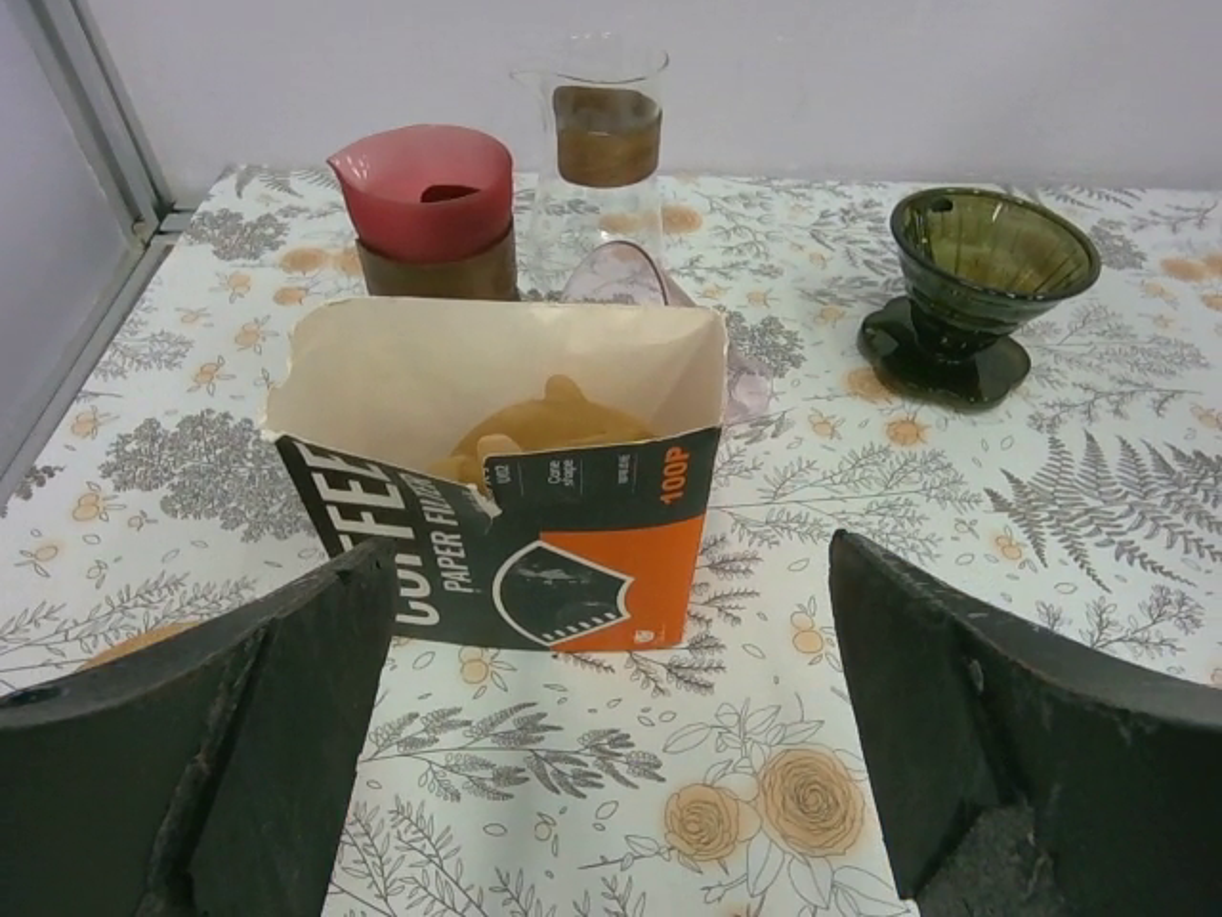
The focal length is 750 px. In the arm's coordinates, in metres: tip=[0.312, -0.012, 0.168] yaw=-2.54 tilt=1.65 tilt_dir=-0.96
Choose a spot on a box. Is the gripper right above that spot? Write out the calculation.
Box: pixel (575, 562)
Where the gripper would land: (604, 834)
Error right in the image ≈ -0.011 m
Error up in the image ≈ 0.065 m
Image right, in the arm's axes = (cos(yaw), sin(yaw)) = (cos(-2.54), sin(-2.54)) = (-0.824, -0.566)
Image up, in the arm's axes = (-sin(yaw), cos(yaw)) = (0.566, -0.824)
Move = error right · image right + error up · image up = -0.011 · (-0.824, -0.566) + 0.065 · (0.566, -0.824) = (0.046, -0.047) m
Target = tip + move = (0.312, -0.012) + (0.046, -0.047) = (0.358, -0.059) m
Distance to move = √(0.046² + (-0.047)²) = 0.066 m
Lined up (within 0.02 m)? 0.066 ≥ 0.02, so no
